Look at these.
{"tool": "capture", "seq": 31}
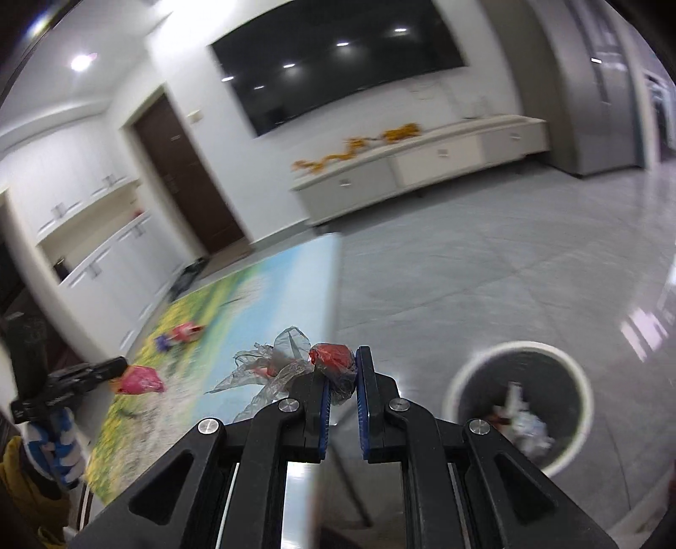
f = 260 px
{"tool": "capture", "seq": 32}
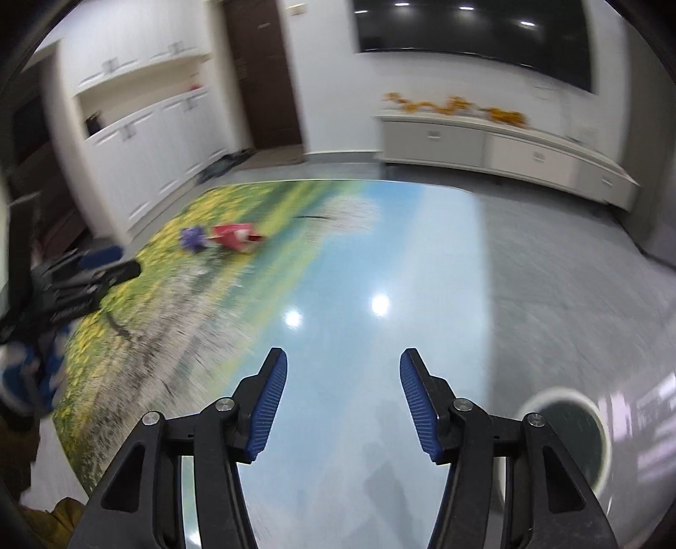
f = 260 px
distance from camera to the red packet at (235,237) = 1.0 feet
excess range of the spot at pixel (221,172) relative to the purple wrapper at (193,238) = 5.9 feet
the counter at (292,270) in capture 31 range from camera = 1.5 feet
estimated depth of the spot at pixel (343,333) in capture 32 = 0.7 feet
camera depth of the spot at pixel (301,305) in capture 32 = 0.8 feet
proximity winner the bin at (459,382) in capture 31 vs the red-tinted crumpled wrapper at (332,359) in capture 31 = the red-tinted crumpled wrapper
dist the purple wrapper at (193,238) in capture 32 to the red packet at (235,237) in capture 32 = 0.3 feet
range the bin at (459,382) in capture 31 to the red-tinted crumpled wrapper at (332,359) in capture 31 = 1.1 feet
